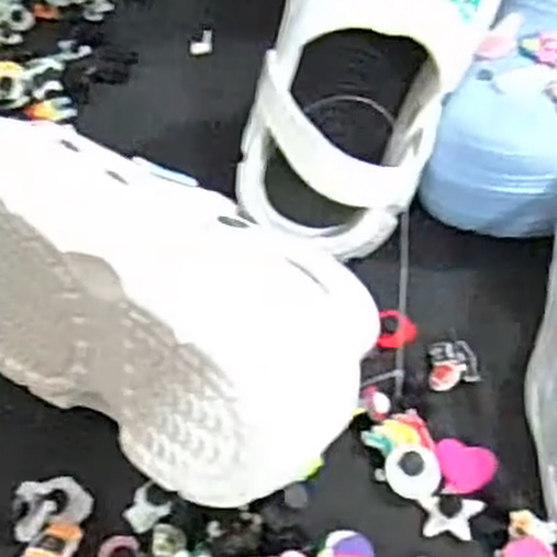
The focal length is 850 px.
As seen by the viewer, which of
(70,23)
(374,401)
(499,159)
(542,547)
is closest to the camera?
(542,547)

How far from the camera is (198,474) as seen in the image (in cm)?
35.0

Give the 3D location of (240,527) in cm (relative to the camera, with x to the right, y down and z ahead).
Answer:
(-1.6, 10.7, 37.0)

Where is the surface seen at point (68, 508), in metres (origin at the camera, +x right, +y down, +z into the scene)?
(-0.093, 0.102, 0.388)

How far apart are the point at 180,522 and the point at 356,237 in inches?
6.60

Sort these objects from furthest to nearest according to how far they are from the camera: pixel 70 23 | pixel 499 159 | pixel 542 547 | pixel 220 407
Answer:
1. pixel 70 23
2. pixel 499 159
3. pixel 542 547
4. pixel 220 407

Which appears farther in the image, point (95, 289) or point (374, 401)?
point (374, 401)

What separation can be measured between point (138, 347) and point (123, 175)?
106mm

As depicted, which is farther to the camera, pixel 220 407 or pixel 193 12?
pixel 193 12

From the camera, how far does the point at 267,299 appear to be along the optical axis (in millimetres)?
355

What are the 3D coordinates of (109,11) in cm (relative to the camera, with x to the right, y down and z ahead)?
(-14.3, -22.6, 71.5)

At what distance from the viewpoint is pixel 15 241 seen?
37.9cm

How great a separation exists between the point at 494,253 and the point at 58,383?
0.259m

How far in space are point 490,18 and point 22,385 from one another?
0.326 meters

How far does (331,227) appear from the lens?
0.460 meters

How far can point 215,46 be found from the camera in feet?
2.214

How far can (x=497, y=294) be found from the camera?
1.577ft

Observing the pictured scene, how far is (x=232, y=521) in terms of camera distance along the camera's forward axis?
0.372 meters

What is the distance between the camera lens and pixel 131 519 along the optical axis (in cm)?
38.6

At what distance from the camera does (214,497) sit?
0.347 metres

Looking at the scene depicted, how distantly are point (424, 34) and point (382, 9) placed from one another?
0.087ft

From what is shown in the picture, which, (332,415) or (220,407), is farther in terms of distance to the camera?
(332,415)
